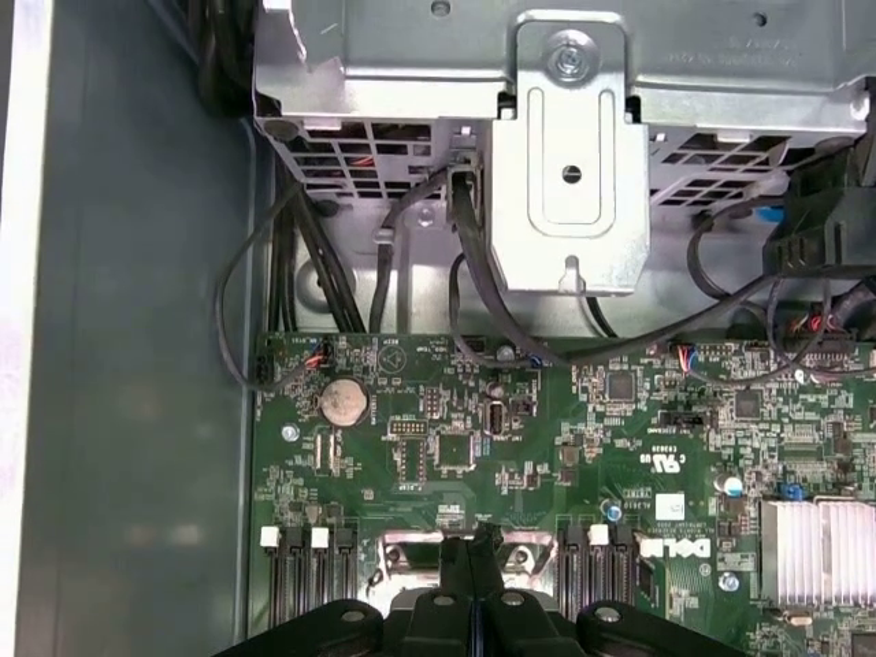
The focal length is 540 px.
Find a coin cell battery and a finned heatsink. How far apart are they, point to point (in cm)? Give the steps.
Coin cell battery: at (344, 400), depth ≈ 23.5 cm
Finned heatsink: at (815, 549), depth ≈ 23.5 cm
Offset in the image plane ≈ 21.6 cm
Depth offset = 23.5 - 23.5 = 0.0 cm
Straight-line distance = √(offset in the image plane² + depth offset²) = √(21.6² + 0.0²) = 21.6 cm
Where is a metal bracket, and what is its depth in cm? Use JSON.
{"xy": [568, 152], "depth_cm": 16.5}
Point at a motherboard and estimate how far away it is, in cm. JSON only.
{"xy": [575, 438], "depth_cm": 24.3}
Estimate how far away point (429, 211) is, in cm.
25.8
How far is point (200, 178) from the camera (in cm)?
18.7
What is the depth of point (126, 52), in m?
0.140
